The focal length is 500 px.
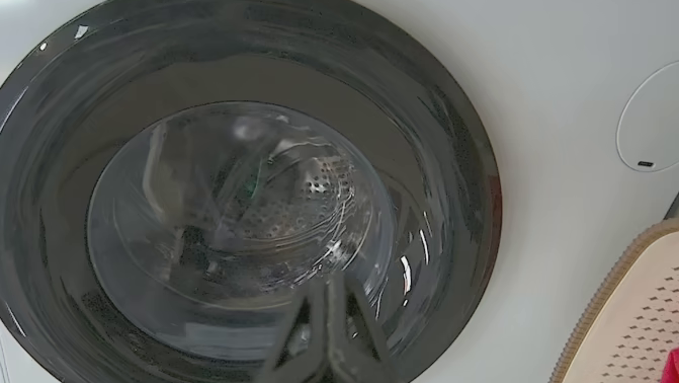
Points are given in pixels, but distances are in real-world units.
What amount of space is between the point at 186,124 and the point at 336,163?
15.1cm

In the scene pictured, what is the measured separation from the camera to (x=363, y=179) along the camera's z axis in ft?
1.708

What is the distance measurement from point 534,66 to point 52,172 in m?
0.449

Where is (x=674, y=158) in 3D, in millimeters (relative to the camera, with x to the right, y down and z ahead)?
(342, -33, 519)

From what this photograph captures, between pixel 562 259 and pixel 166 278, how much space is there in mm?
452

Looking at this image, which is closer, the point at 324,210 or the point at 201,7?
the point at 201,7

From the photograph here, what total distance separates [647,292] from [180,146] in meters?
0.475

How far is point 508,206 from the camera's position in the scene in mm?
521

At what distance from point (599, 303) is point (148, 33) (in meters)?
0.480

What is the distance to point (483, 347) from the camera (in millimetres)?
603

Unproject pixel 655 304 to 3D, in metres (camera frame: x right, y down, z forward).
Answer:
(0.310, 0.111, 0.484)

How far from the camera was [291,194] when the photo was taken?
1.793 ft

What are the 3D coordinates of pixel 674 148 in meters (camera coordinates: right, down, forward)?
(0.338, -0.043, 0.514)

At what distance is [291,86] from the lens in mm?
446

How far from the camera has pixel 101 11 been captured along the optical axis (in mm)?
403

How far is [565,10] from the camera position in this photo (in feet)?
1.466

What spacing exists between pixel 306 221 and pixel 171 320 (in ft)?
0.679

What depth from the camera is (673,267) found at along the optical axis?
454 mm

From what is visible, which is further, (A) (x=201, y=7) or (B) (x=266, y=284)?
(B) (x=266, y=284)

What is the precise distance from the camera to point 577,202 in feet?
1.736
